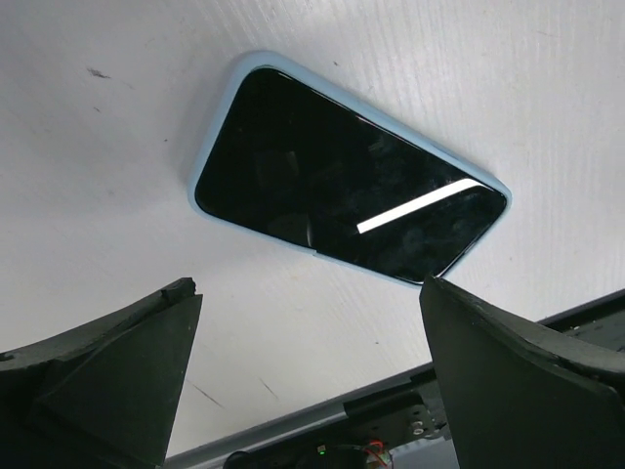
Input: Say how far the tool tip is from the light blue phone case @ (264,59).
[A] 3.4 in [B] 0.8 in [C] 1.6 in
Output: [A]
